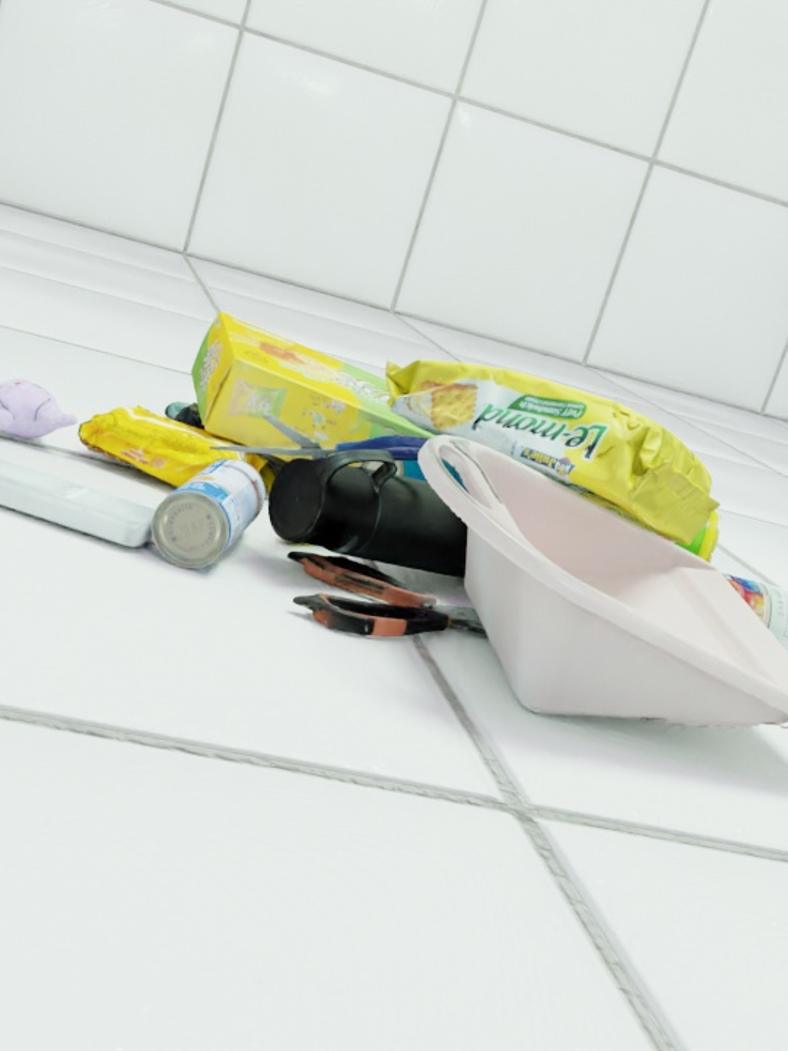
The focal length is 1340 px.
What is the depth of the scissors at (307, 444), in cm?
96.4
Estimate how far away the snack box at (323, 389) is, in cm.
118.3
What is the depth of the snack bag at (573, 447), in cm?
102.7
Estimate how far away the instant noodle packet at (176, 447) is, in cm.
109.9
